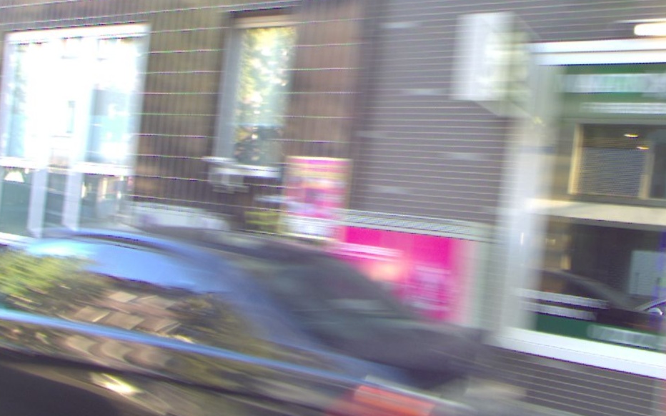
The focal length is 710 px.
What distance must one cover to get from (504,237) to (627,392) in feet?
5.45

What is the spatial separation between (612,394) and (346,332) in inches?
145

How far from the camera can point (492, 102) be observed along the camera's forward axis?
19.5 feet

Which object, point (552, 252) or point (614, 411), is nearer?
point (614, 411)

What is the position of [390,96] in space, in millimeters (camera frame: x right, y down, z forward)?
(587, -1085, 7220)

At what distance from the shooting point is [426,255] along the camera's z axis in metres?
6.17

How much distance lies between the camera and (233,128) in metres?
8.73

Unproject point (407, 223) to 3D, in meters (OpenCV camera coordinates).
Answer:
(0.67, 0.14, 6.26)

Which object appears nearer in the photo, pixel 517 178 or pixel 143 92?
pixel 517 178

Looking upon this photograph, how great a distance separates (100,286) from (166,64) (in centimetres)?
584

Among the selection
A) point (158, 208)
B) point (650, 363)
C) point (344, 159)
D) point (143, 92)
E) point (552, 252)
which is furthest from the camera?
point (143, 92)

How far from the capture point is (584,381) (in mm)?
5874

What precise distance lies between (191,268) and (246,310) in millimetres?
452

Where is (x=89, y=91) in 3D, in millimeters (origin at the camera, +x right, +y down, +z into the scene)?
(-3302, -1513, 9908)

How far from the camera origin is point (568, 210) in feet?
21.2

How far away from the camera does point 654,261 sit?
10.2 m

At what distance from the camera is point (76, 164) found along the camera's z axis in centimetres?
990

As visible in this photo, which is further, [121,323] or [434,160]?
[434,160]

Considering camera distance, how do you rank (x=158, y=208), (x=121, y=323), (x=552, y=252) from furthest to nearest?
(x=158, y=208), (x=552, y=252), (x=121, y=323)

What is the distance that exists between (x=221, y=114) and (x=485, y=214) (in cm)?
367

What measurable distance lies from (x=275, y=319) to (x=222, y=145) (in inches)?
237

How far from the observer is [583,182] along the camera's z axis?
13.5 meters

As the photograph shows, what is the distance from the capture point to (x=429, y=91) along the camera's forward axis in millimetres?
6990
